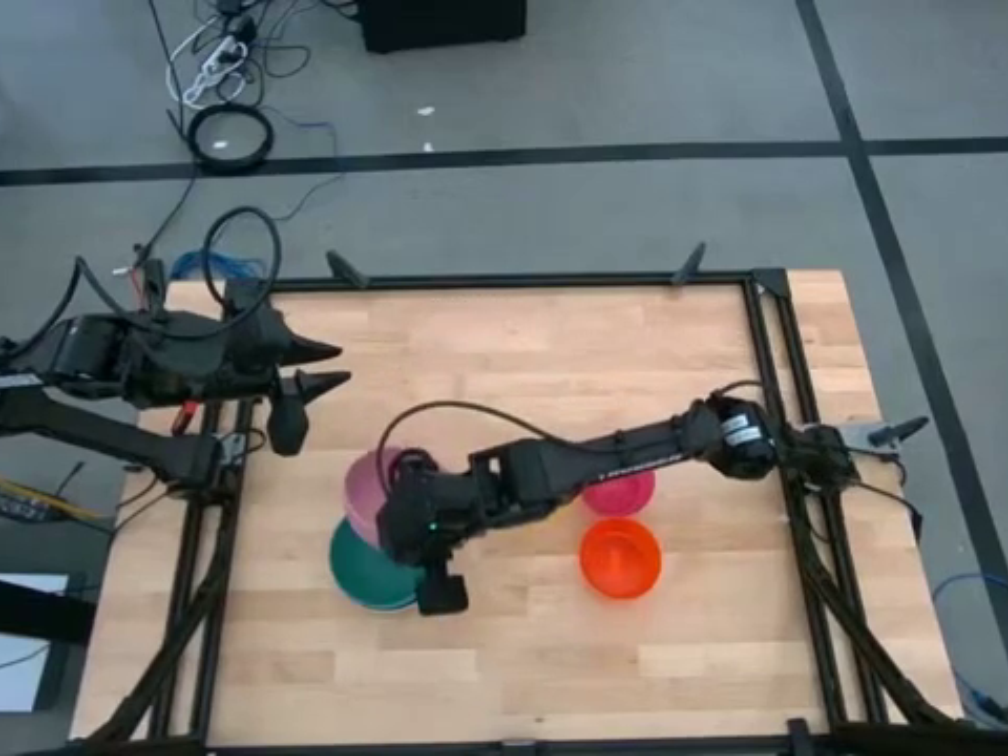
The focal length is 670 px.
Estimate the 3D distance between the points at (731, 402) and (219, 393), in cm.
54.4
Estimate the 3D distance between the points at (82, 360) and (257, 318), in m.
0.153
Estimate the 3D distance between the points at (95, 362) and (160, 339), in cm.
8.6
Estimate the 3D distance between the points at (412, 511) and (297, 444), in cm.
13.7
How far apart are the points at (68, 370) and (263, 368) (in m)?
0.164
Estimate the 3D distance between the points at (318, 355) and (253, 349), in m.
0.122
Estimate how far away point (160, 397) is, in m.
0.632
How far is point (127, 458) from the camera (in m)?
0.863
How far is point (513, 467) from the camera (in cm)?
66.9
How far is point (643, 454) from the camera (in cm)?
67.2
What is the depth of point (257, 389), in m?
0.684
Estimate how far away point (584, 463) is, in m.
0.671
